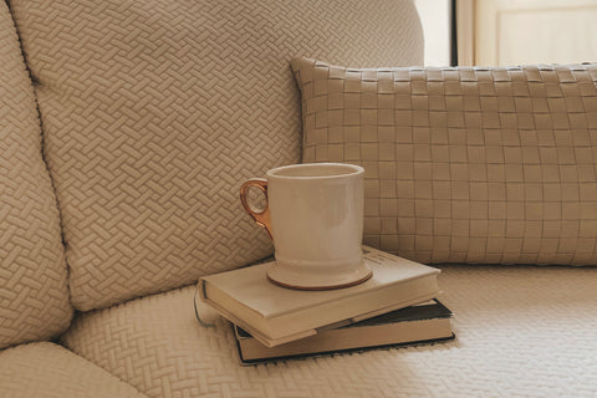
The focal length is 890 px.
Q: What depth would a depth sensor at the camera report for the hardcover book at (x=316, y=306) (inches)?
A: 30.5
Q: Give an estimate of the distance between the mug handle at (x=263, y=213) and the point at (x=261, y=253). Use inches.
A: 5.2
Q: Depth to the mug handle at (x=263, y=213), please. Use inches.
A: 34.0
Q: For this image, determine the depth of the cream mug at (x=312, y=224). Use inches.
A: 31.6
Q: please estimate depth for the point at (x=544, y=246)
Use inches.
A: 38.4
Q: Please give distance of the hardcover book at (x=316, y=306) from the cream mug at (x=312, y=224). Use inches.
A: 3.0
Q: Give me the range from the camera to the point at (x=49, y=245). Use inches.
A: 33.9
